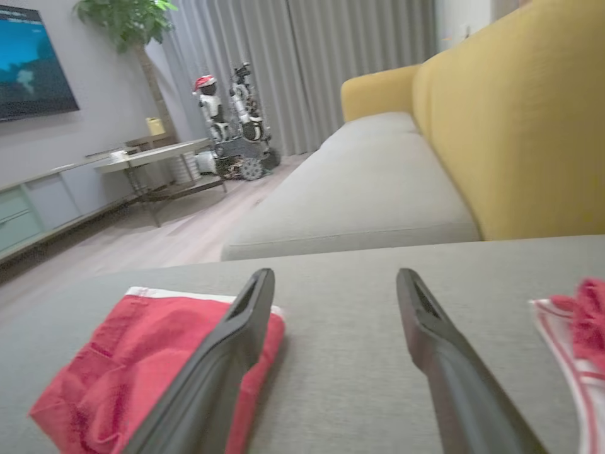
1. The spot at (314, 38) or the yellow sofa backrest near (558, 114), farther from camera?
The spot at (314, 38).
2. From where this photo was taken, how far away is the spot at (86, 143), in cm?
278.4 centimeters.
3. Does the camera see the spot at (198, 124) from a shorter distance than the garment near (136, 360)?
No.
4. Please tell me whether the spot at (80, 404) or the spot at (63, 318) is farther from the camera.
The spot at (63, 318).
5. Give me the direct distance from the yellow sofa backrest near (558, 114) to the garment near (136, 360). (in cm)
57.3 centimeters.
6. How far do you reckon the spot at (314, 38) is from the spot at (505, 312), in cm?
373.1 centimeters.
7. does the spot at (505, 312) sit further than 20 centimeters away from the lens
Yes.
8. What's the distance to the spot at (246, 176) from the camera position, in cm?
299.5 centimeters.
